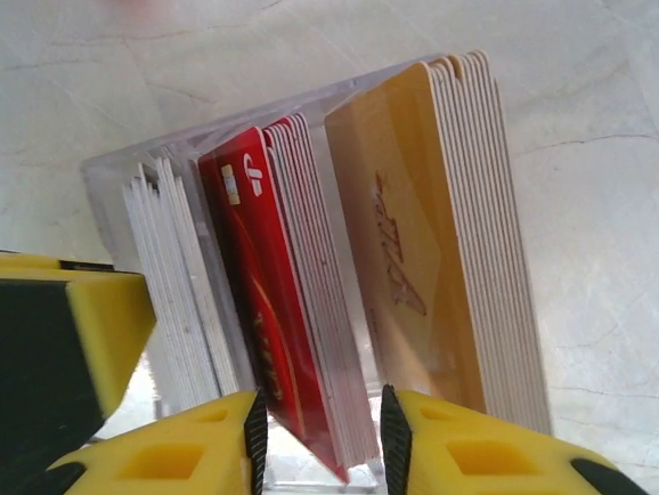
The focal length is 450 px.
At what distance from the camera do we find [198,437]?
0.230 ft

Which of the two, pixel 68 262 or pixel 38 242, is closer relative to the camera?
pixel 68 262

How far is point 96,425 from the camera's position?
0.343 feet

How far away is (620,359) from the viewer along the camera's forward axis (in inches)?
6.34

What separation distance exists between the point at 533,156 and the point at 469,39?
44 mm

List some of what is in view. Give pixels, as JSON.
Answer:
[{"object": "clear slotted rack", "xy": [111, 187]}]

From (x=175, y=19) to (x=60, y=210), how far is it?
0.283 ft

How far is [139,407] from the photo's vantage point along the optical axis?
0.187 m

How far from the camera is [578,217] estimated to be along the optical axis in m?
0.154

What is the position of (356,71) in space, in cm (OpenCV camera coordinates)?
(0.9, -6.0, 15.2)

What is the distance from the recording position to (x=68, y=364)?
0.323 ft

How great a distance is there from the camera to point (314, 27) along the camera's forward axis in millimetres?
151

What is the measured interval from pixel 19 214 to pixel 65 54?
2.62 inches

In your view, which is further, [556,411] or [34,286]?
[556,411]

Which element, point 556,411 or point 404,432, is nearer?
point 404,432

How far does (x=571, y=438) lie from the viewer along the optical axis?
0.553ft

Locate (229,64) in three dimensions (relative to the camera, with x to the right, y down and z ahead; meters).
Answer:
(-0.035, -0.065, 0.157)
